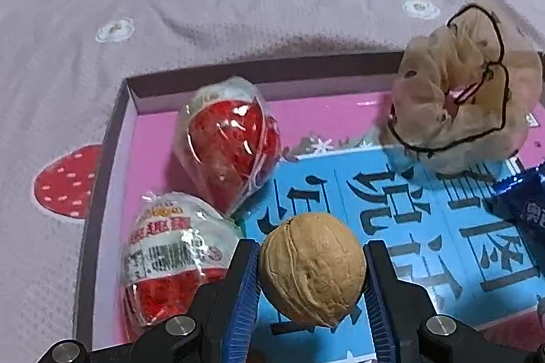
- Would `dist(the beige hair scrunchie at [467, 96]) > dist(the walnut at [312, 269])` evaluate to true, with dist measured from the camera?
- Yes
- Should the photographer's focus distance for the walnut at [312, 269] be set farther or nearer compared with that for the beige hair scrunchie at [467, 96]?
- Nearer
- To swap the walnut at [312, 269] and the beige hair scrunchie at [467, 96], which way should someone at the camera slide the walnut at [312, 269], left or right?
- Right
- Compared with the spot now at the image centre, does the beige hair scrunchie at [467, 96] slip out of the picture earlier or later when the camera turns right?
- Later
